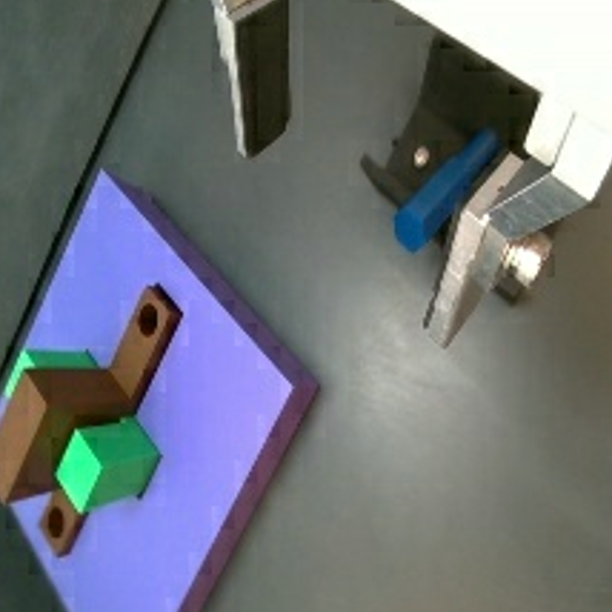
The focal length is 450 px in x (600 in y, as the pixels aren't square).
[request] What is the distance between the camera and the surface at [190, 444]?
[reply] 33.3 centimetres
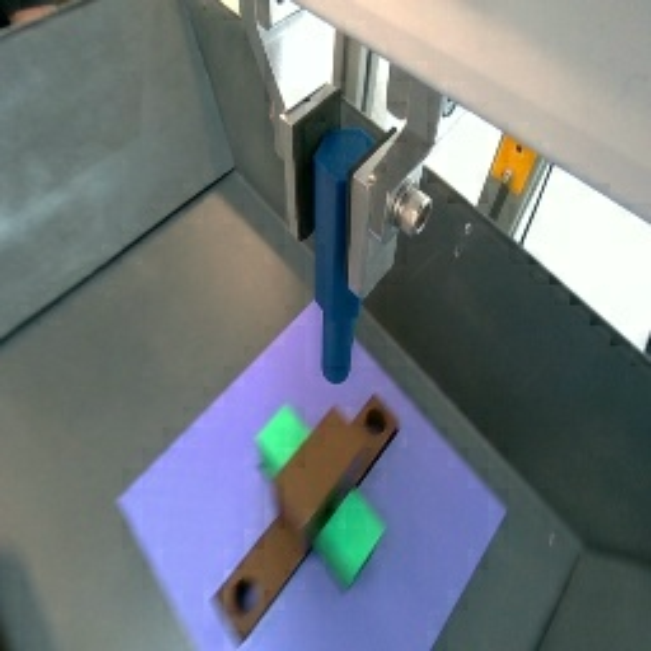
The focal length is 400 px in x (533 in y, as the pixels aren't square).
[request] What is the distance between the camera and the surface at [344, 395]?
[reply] 37.0 centimetres
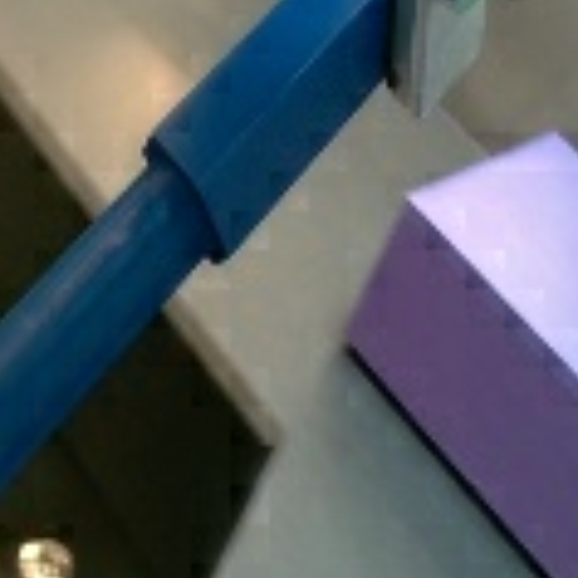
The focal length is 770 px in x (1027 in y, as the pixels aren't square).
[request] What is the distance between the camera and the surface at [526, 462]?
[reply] 26.3 centimetres
